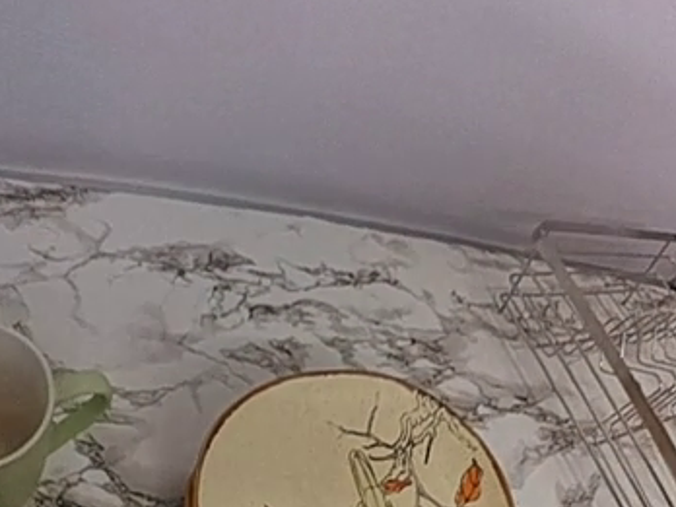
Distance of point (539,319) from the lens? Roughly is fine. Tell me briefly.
663 millimetres, roughly.
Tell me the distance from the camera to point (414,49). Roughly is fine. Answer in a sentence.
The depth is 531 millimetres.
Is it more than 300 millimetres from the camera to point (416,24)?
Yep
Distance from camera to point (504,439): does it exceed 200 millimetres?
Yep
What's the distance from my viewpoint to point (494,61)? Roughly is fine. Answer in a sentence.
I'd say 556 millimetres.
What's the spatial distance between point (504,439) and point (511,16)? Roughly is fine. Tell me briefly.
~362 millimetres
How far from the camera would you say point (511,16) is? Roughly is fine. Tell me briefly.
Roughly 522 millimetres.
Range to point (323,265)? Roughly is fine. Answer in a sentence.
Its depth is about 581 millimetres.
